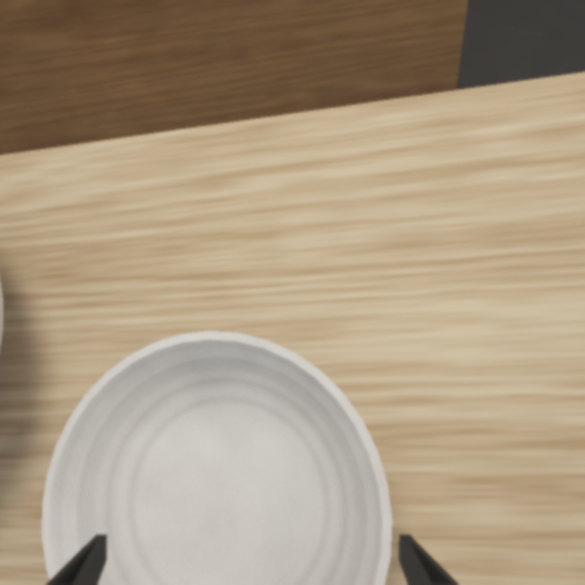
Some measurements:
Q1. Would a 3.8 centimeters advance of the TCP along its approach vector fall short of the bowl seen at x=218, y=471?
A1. Yes.

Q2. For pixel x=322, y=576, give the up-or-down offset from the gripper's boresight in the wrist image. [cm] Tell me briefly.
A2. 5 centimeters down relative to the gripper axis.

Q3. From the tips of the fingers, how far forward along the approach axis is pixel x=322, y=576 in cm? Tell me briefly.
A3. 6 centimeters forward.

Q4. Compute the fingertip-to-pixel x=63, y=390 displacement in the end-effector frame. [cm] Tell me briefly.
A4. Estimate: 9 centimeters to the left, 0 centimeters up and 12 centimeters forward.

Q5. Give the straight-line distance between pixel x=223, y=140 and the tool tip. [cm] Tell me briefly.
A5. About 18 centimeters from pixel x=223, y=140.

